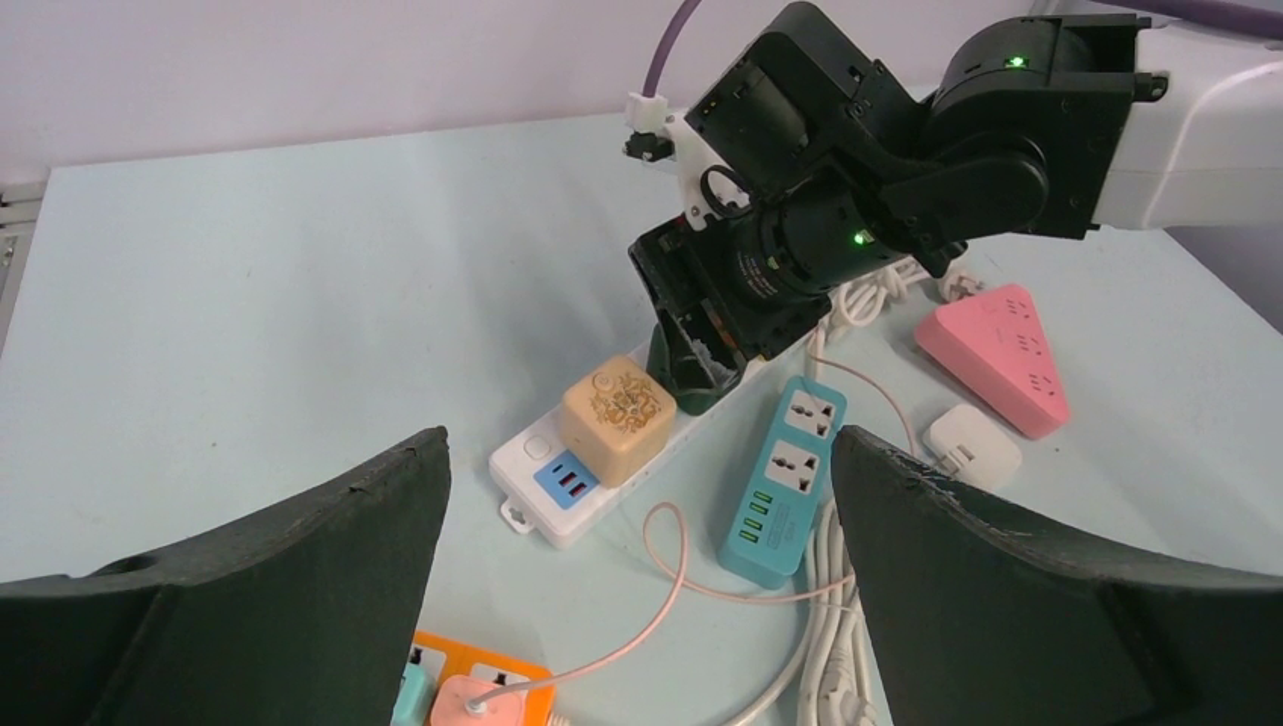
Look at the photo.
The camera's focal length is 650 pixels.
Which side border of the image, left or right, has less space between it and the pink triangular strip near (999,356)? right
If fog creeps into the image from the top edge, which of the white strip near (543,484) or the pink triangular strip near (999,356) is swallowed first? the pink triangular strip
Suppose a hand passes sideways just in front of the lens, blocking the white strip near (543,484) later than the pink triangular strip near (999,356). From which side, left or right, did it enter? right
